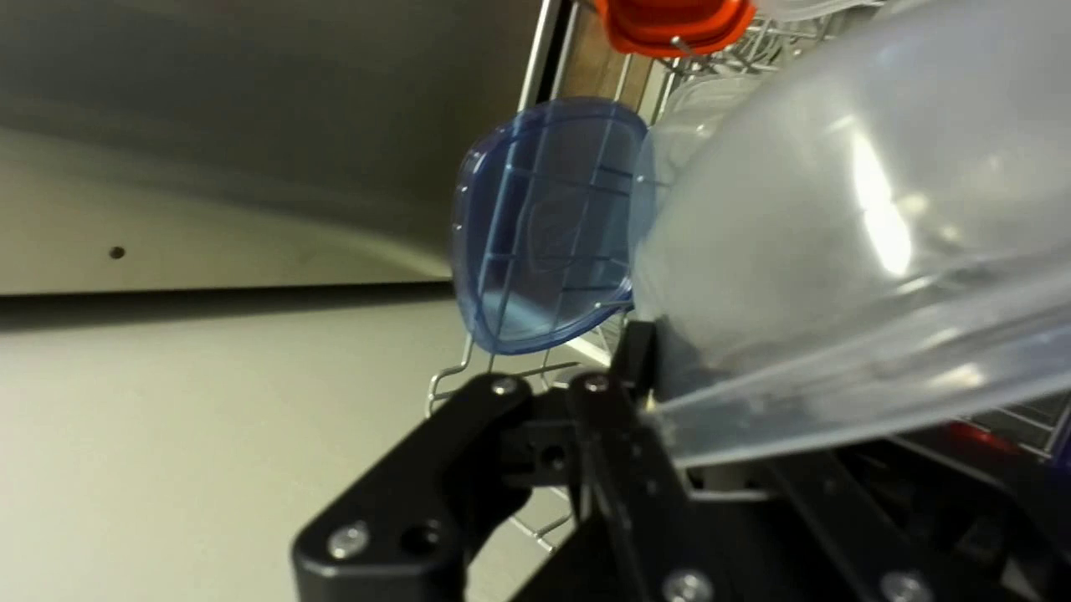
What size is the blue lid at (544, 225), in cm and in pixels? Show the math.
True size ≈ 17.8 cm
Edge pixels: (532, 351), (556, 100)
Size in pixels = √((556 - 532)² + (351 - 100)²) = 252 px
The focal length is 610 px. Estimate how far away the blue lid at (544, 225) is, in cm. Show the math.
Distance = focal length · true size / size in pixels = 610 · 17.8 / 252 = 43.1 cm
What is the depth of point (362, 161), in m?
0.89
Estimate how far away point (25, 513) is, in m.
0.45
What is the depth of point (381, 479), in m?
0.10
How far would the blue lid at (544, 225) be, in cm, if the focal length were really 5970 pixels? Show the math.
Distance = focal length · true size / size in pixels = 5970 · 17.8 / 252 = 421.7 cm
